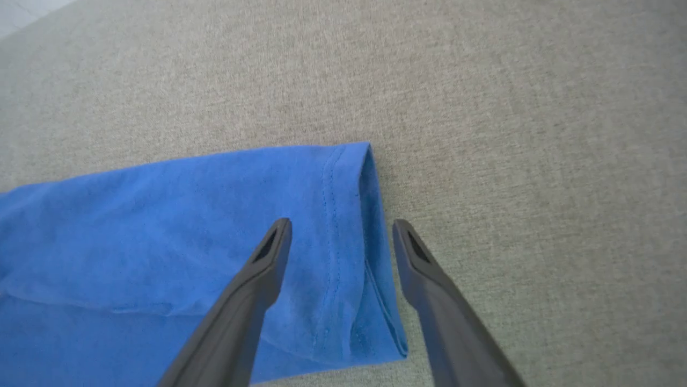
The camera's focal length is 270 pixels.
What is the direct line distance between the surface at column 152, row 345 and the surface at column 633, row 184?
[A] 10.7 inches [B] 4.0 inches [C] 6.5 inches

[A]

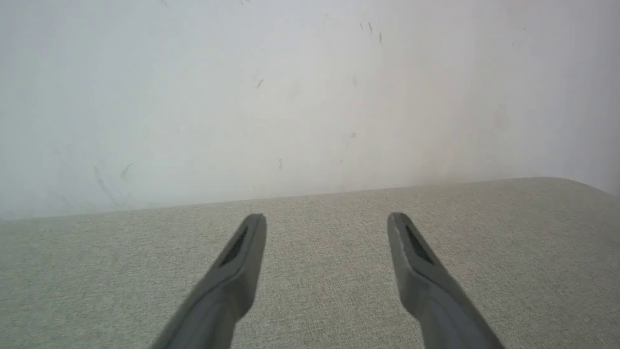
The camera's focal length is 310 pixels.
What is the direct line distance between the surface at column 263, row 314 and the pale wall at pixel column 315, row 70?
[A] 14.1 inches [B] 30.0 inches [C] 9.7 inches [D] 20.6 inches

[A]

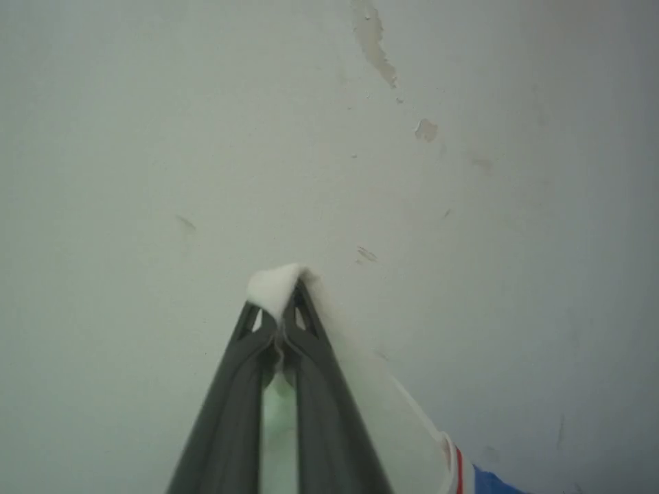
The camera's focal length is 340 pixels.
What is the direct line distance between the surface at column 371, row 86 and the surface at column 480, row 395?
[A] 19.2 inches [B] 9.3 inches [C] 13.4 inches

[B]

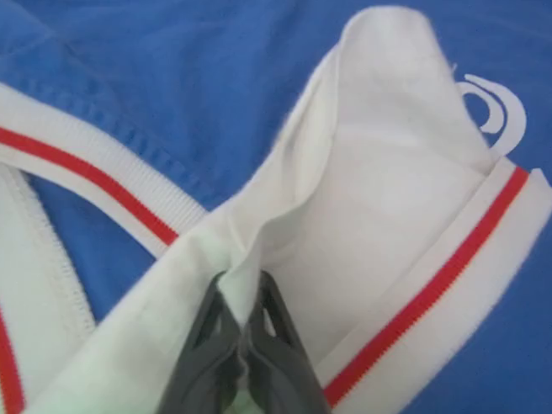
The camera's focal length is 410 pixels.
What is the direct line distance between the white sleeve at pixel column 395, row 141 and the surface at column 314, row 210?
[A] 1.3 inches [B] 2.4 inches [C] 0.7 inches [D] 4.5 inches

[A]

